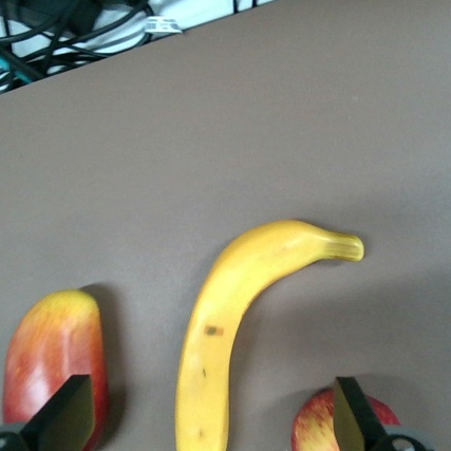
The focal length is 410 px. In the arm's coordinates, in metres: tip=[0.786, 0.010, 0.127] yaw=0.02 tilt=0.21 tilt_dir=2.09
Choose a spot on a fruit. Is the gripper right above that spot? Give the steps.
Fruit: at (56, 343)
Spot straight below the gripper: (243, 348)
Error right in the image ≈ -0.113 m
Error up in the image ≈ 0.010 m
Image right, in the arm's axes = (cos(yaw), sin(yaw)) = (cos(0.02), sin(0.02)) = (1.000, 0.020)
Image up, in the arm's axes = (-sin(yaw), cos(yaw)) = (-0.020, 1.000)
Move = error right · image right + error up · image up = -0.113 · (1.000, 0.020) + 0.010 · (-0.020, 1.000) = (-0.113, 0.008) m
Target = tip + move = (0.786, 0.010) + (-0.113, 0.008) = (0.673, 0.018) m
Length of the move = √((-0.113)² + 0.008²) = 0.113 m
Lined up (within 0.02 m)? 0.113 ≥ 0.02, so no
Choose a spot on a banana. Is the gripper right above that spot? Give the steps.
Banana: at (274, 249)
Spot straight below the gripper: (243, 348)
Error right in the image ≈ 0.023 m
Error up in the image ≈ 0.067 m
Image right, in the arm's axes = (cos(yaw), sin(yaw)) = (cos(0.02), sin(0.02)) = (1.000, 0.020)
Image up, in the arm's axes = (-sin(yaw), cos(yaw)) = (-0.020, 1.000)
Move = error right · image right + error up · image up = 0.023 · (1.000, 0.020) + 0.067 · (-0.020, 1.000) = (0.022, 0.067) m
Target = tip + move = (0.786, 0.010) + (0.022, 0.067) = (0.808, 0.077) m
Length of the move = √(0.022² + 0.067²) = 0.071 m
Lined up (within 0.02 m)? 0.071 ≥ 0.02, so no
